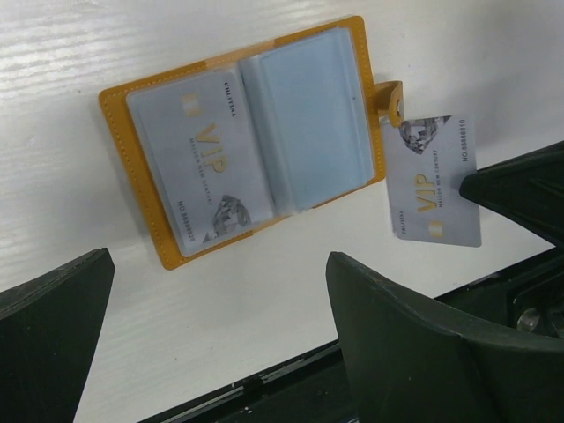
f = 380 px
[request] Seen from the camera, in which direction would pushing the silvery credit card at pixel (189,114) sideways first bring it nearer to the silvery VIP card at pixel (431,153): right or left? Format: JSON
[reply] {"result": "right"}
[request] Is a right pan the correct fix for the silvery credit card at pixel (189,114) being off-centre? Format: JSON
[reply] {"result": "no"}
